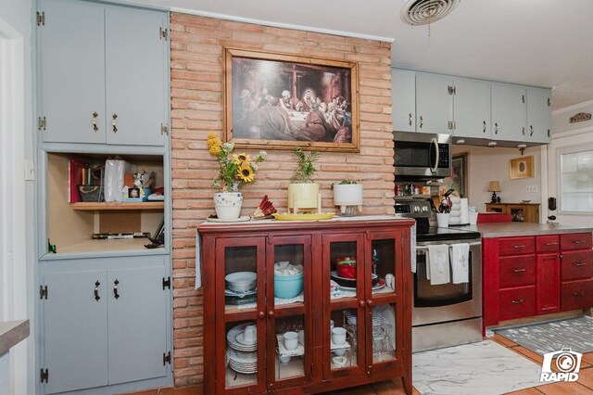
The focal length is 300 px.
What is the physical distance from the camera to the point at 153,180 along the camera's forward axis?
235cm

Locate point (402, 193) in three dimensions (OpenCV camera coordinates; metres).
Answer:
(1.14, -0.04, 3.22)

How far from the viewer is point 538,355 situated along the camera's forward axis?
2400 mm

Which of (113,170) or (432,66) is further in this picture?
(432,66)

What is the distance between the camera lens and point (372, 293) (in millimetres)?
1899

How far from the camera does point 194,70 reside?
2.09 m

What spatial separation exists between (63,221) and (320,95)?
79.3 inches

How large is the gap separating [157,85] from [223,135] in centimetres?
54

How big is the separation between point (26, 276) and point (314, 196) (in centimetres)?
180

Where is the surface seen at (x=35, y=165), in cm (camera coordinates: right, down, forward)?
(-160, -20, 184)

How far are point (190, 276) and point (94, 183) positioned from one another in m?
1.04

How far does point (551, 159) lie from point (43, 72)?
6.08 m

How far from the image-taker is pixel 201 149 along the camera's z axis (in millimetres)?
2096

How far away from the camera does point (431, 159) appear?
9.71ft

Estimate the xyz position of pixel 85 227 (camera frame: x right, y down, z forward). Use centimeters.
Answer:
(-161, 23, 230)

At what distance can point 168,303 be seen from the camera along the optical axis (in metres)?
2.03

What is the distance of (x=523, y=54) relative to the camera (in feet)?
8.95

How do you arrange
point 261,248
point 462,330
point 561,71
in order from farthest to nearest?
point 561,71 → point 462,330 → point 261,248

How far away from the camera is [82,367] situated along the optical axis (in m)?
1.89

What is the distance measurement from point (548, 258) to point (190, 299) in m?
3.34

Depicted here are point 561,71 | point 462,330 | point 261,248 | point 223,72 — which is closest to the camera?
point 261,248

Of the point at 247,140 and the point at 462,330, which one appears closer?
the point at 247,140
